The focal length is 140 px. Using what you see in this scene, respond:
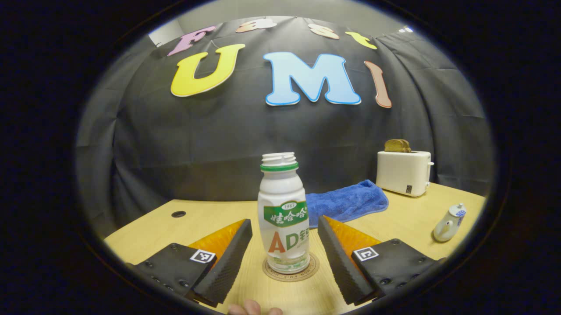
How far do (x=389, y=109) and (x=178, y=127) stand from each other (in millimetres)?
962

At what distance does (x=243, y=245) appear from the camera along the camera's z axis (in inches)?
4.10

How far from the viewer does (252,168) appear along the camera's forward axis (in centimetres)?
47.4

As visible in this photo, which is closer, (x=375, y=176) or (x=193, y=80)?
(x=193, y=80)

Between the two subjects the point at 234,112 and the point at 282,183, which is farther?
the point at 234,112

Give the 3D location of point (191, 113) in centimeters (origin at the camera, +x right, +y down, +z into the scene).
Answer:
(-33.8, -20.2, 42.0)

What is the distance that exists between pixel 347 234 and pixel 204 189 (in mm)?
529

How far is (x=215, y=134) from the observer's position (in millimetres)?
443

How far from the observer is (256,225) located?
33.1 centimetres

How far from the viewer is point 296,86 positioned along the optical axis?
441 millimetres

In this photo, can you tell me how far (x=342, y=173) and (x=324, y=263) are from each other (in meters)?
0.398

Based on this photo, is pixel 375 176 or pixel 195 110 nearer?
pixel 195 110

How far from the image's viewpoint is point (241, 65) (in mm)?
414

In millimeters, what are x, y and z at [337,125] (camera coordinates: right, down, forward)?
(206, -147, 475)

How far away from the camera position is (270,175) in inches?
5.11

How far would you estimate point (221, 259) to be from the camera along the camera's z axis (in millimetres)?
67

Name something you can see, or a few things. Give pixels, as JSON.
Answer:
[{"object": "uncapped water bottle", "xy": [283, 219]}, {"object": "coaster", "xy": [293, 277]}]

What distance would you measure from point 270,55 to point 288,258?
0.683 meters
